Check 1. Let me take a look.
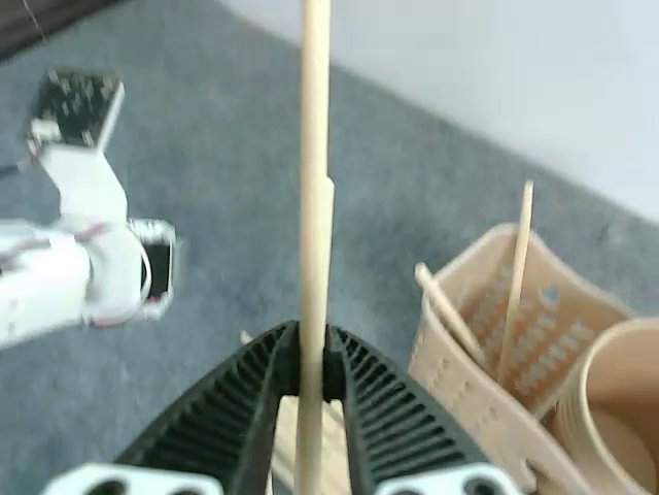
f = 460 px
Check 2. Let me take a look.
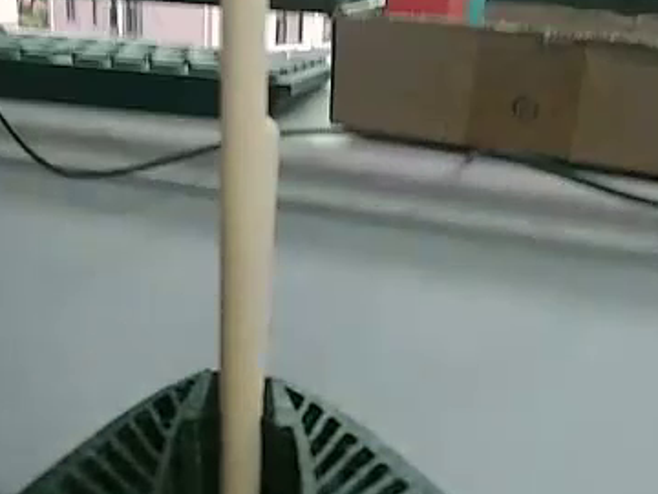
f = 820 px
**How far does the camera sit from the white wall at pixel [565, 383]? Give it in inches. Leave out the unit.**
15.1

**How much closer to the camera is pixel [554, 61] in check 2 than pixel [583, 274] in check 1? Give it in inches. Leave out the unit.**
3.7

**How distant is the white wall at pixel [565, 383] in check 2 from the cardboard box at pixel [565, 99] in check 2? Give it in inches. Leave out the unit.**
5.4

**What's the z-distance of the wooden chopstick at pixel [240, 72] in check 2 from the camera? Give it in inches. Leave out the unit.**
4.2

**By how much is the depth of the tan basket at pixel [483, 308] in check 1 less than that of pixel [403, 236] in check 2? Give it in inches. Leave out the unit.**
3.3

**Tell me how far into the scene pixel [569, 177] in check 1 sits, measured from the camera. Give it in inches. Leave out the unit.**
18.3

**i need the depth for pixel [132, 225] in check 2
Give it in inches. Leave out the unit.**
17.1

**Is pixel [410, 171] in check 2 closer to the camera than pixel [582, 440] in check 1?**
no

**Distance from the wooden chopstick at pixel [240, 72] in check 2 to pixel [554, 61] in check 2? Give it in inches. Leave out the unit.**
9.1

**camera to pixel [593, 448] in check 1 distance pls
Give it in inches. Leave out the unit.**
6.8

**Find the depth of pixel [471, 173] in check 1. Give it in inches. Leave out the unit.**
18.4

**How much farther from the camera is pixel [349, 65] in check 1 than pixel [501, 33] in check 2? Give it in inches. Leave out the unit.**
9.2

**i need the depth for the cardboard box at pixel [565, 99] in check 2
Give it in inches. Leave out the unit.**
12.4

